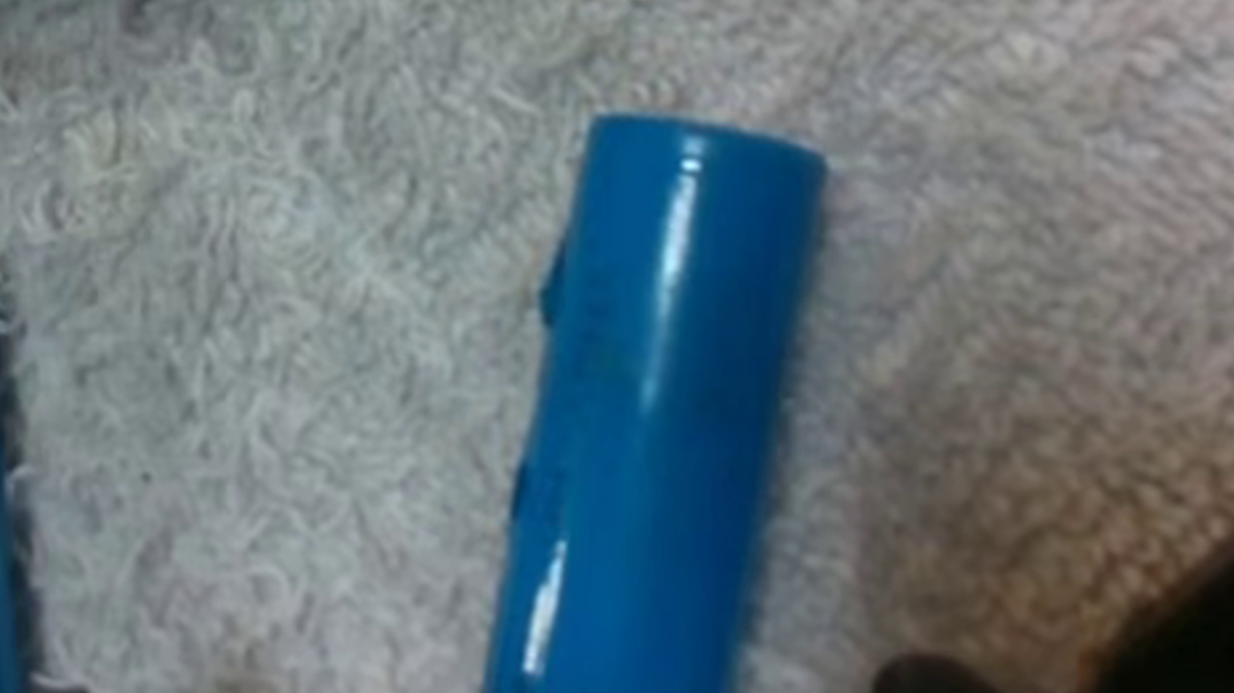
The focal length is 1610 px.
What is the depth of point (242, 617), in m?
0.145
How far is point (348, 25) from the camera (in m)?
0.143
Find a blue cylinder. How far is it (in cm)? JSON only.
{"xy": [672, 296], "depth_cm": 11.7}
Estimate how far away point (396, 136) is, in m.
0.141
